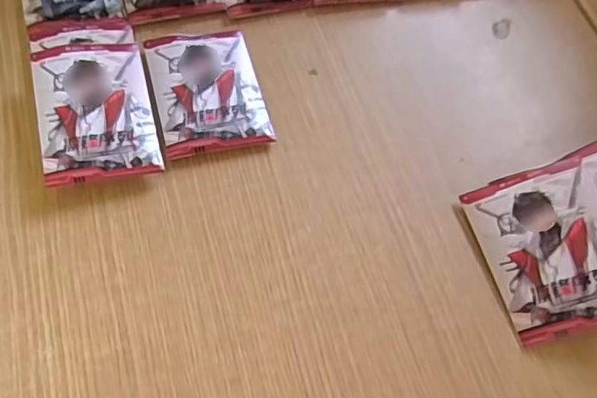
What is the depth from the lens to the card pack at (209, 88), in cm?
37.6
